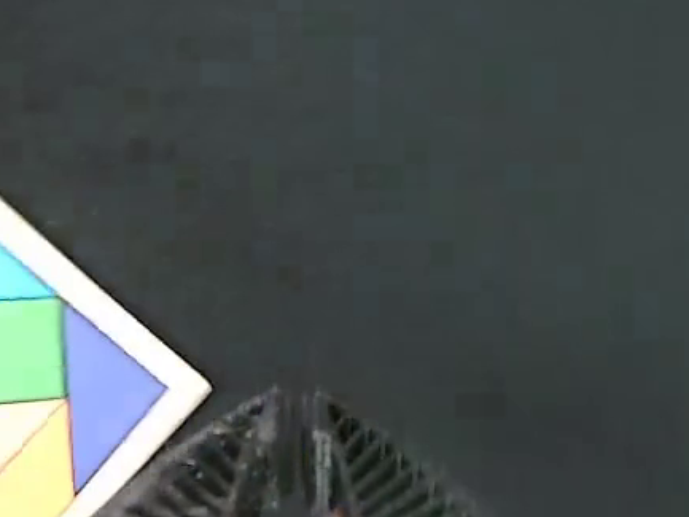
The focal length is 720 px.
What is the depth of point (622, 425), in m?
0.314
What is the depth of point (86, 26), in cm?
26.1
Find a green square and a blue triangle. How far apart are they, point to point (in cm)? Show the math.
Green square: pixel (8, 341), depth ~ 25.4 cm
Blue triangle: pixel (110, 392), depth ~ 26.2 cm
Offset across the image ~ 3.8 cm
Depth offset = 26.2 - 25.4 = 0.8 cm
Total distance = sqrt(offset across the image**2 + depth offset**2) = sqrt(3.8**2 + 0.8**2) = 3.9 cm
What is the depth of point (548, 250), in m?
0.304
